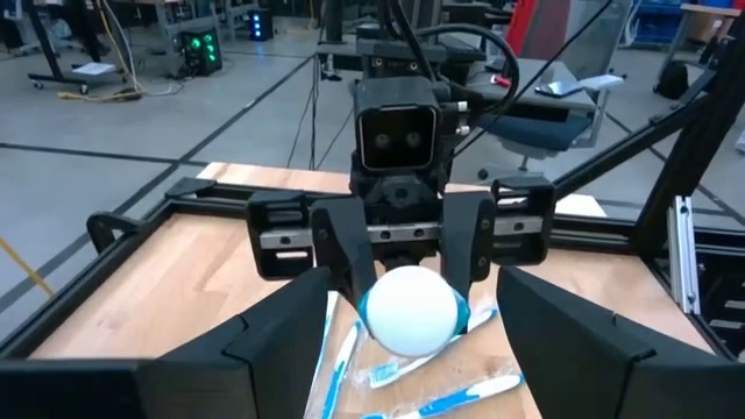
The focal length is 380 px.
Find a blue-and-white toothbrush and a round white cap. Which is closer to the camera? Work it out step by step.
Blue-and-white toothbrush: at (347, 345), depth ~ 39.9 cm
Round white cap: at (412, 304), depth ~ 10.1 cm
Comparison: 10.1 < 39.9
Closer: round white cap
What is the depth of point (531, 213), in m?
0.229
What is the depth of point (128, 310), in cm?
42.2
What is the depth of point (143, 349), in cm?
38.2
